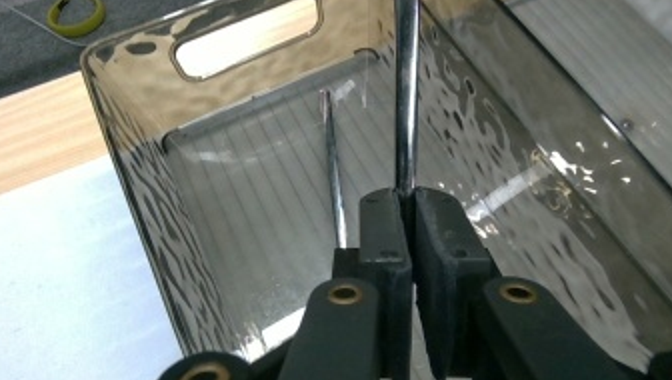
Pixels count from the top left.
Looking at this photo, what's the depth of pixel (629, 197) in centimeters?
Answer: about 17.6 cm
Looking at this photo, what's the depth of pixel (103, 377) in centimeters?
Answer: about 21.4 cm
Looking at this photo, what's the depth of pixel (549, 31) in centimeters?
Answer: about 29.1 cm
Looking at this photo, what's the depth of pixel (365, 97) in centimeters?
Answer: about 27.3 cm
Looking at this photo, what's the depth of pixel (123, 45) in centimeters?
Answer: about 21.0 cm
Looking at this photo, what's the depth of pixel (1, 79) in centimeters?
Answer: about 123.8 cm
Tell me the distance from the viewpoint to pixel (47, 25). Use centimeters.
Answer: about 130.3 cm
